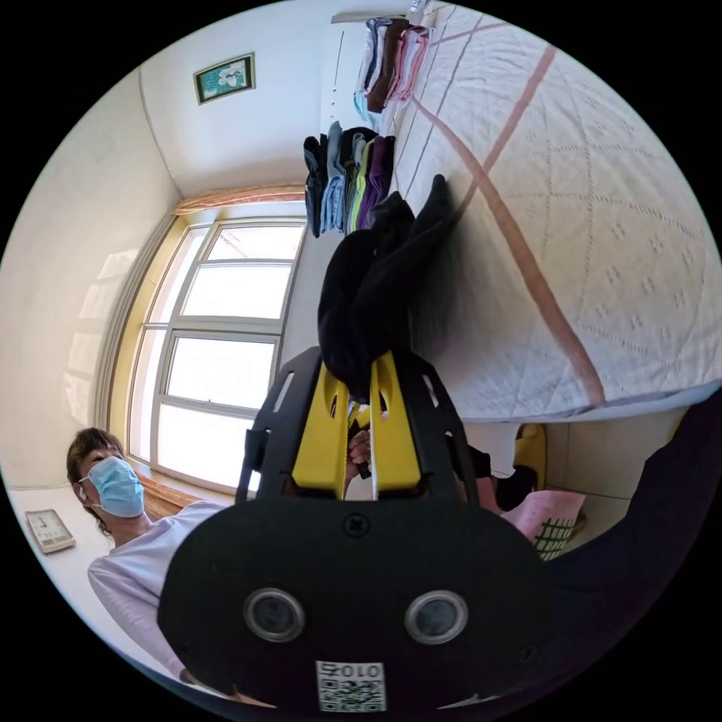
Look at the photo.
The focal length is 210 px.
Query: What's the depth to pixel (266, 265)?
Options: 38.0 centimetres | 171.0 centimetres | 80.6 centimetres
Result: 171.0 centimetres
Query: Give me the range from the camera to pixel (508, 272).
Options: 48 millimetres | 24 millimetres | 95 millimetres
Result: 95 millimetres
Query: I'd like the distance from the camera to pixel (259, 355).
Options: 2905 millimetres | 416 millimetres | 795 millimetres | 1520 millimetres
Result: 1520 millimetres
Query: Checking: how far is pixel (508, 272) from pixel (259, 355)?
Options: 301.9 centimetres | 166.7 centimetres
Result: 166.7 centimetres
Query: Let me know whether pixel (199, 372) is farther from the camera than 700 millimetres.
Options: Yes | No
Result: Yes
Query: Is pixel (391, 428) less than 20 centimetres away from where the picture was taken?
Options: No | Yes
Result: Yes
